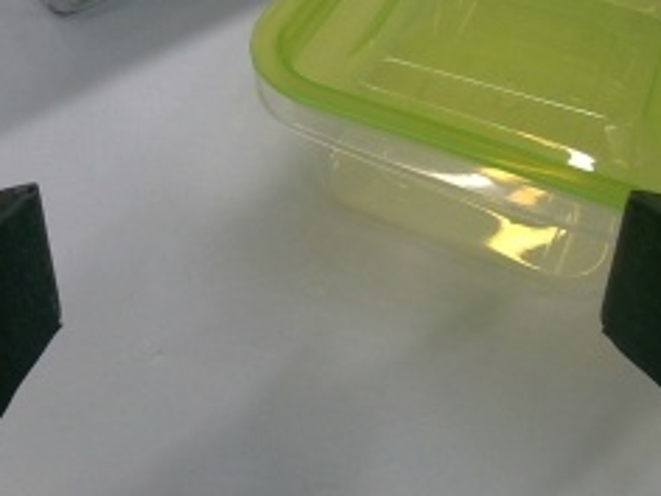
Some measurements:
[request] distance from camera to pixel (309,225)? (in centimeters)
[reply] roughly 17 centimeters
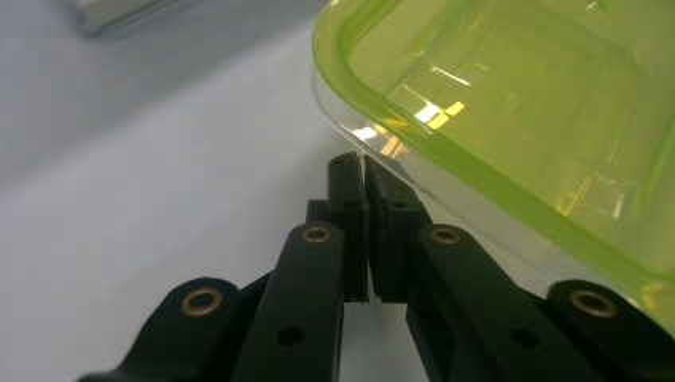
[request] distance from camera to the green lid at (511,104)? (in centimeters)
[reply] roughly 16 centimeters
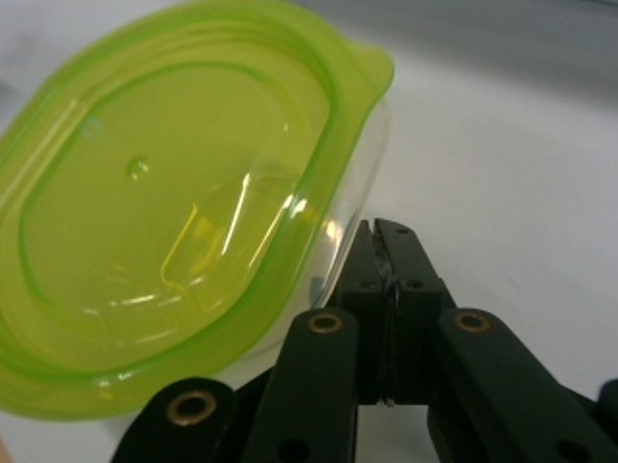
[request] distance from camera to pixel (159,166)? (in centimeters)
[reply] roughly 18 centimeters
